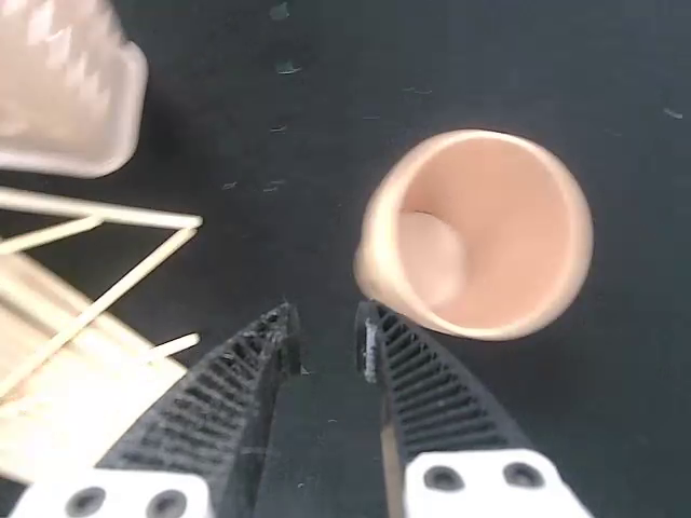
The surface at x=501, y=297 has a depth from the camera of 22 centimeters.
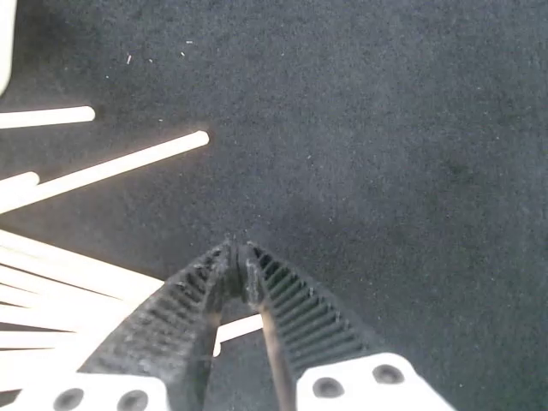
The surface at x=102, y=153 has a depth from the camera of 16 centimeters.
